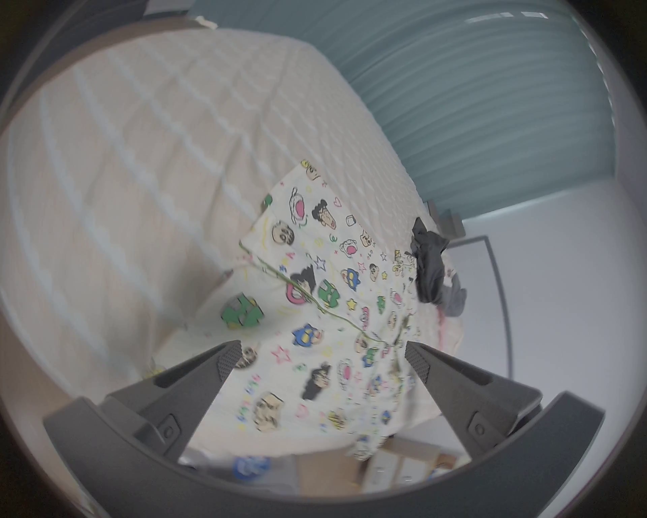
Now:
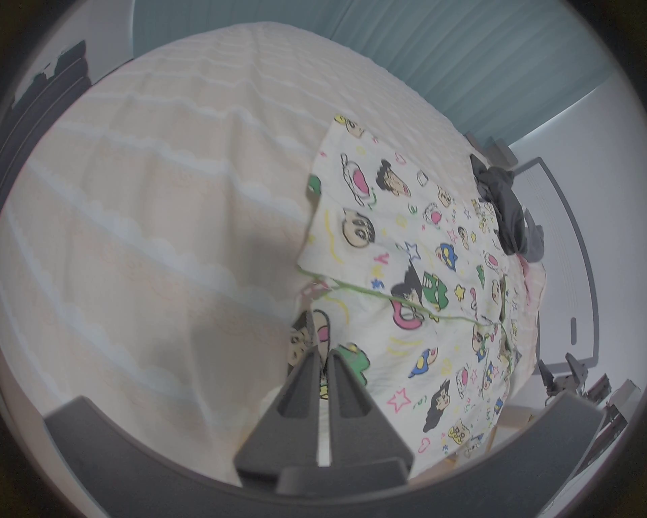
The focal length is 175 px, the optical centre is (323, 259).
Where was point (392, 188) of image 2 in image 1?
[322, 220]
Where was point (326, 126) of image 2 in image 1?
[295, 164]
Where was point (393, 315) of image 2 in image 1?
[285, 291]
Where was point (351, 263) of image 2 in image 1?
[271, 251]
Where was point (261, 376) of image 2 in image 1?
[197, 294]
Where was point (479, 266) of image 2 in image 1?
[381, 297]
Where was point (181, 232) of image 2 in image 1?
[183, 198]
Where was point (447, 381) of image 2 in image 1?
[327, 365]
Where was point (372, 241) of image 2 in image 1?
[289, 244]
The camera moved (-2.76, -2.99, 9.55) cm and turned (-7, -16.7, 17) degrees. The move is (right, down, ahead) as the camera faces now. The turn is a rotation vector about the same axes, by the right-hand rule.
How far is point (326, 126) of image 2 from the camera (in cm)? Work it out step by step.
In image 1: (295, 164)
Lens distortion: too large to triangulate
Depth by eye ≈ 19.5 cm
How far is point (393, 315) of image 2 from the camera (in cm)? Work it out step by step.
In image 1: (285, 291)
Lens distortion: small
Corrected for the turn = (285, 291) rotated by (7, 16.7, -17) degrees = (344, 271)
Shift in x = 344 − 393 = -49 px
Pixels from centre = 344 − 323 = 21 px
Depth = (focal length × move right − pixels from centre × move ahead) ÷ shift = (175 × (-2.76) − 21 × 9.55) ÷ (-49) = (-483 − 200.55) ÷ (-49) = -683.55 ÷ (-49) = 13.9 cm
